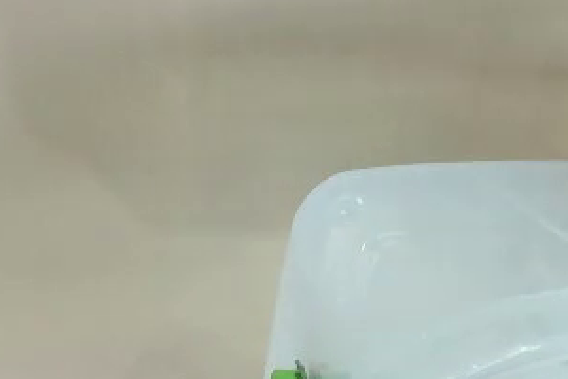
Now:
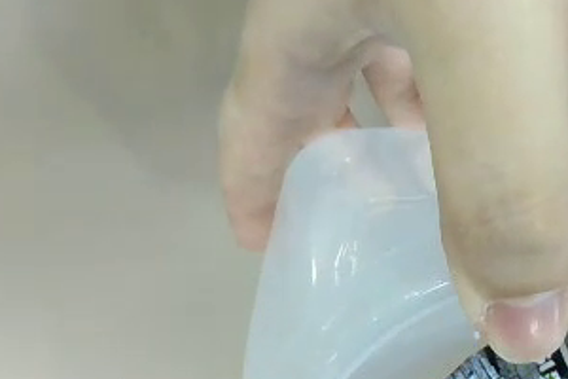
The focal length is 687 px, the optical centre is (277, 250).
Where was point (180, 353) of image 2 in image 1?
[123, 111]
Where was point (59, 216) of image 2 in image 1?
out of view
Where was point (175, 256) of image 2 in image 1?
out of view
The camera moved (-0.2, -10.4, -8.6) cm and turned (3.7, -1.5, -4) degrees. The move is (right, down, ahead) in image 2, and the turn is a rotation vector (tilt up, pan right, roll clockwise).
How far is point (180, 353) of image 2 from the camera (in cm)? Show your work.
Same point in image 1: (123, 111)
Lens distortion: small
With the camera's turn undone = (123, 111) rotated by (-3.7, 1.5, 4) degrees = (152, 148)
Parallax in y = 148 - 353 = -205 px
Pixels from centre = 148 - 250 = -102 px
Depth = (focal length × move down - pixels from centre × move ahead) / parallax = (687 × (-10.4) - (-102) × (-8.6)) / (-205) = (-7144.8 - 877.2) / (-205) = -8022 / (-205) = 39.1 cm
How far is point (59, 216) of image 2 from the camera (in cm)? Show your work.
Same point in image 1: out of view, so can't triangulate
Estimated depth ≈ 33.2 cm
